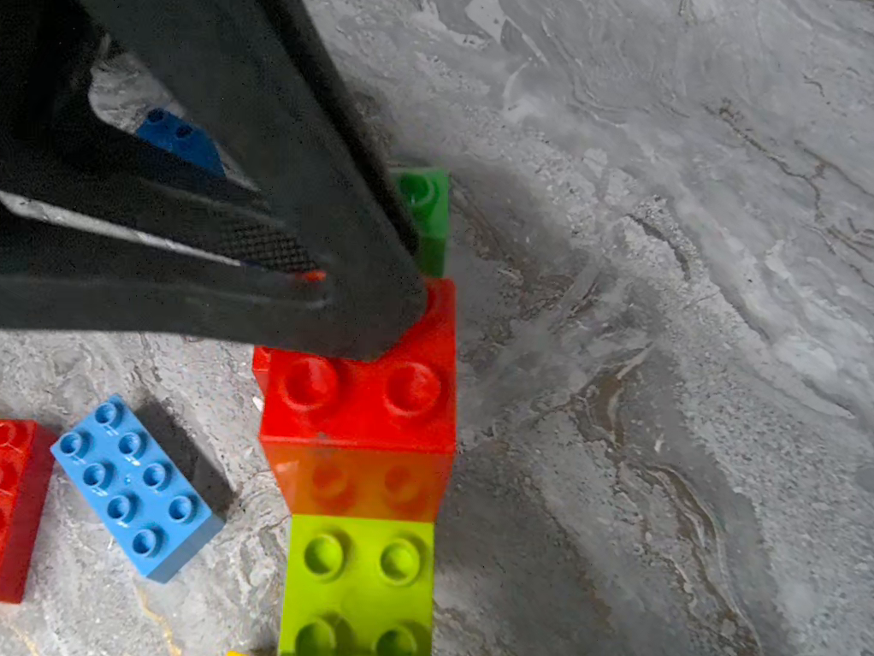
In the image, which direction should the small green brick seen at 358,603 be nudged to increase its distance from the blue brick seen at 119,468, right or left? Right
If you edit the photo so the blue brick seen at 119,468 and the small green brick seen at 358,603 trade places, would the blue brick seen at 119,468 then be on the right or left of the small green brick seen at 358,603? Right
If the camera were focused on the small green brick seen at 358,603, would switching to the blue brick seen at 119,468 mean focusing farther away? Yes
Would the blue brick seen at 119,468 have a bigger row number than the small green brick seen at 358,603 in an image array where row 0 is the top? No
